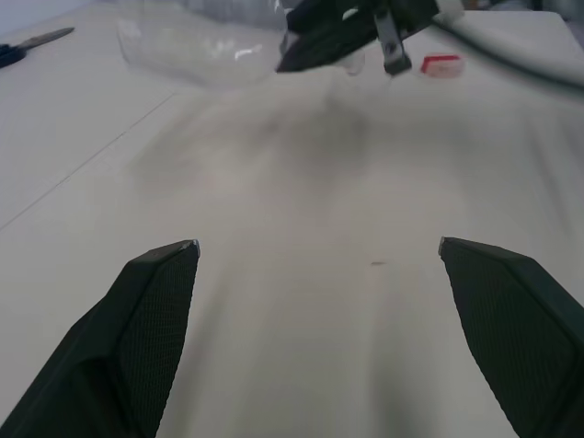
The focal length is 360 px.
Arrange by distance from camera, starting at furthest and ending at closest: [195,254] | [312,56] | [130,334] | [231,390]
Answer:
[312,56] → [231,390] → [195,254] → [130,334]

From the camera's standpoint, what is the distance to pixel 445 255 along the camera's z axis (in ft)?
0.333

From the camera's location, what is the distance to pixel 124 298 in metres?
0.066

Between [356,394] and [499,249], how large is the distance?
0.087 m

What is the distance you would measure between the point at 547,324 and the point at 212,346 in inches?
5.07

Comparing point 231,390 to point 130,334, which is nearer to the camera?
point 130,334

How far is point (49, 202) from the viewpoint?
0.239m

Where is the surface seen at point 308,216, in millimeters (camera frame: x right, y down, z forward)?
(10, -1, 219)

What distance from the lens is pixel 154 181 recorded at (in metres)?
0.254

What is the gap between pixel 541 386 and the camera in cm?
6.3

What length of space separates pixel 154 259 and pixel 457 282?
0.074 meters

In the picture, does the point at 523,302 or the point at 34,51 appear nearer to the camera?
the point at 523,302

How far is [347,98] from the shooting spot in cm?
33.5

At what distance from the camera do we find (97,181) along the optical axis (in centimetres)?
25.6

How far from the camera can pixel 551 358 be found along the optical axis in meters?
0.061

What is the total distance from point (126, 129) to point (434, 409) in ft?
0.998

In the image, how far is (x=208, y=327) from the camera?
0.164 metres

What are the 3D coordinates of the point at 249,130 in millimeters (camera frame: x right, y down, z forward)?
(-35, -73, 300)

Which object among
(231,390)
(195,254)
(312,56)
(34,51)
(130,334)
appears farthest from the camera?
(34,51)

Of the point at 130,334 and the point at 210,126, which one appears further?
the point at 210,126

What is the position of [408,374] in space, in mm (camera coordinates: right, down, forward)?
(47, 63, 145)

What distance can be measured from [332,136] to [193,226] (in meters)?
0.134

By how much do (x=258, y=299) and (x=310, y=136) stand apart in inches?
6.18
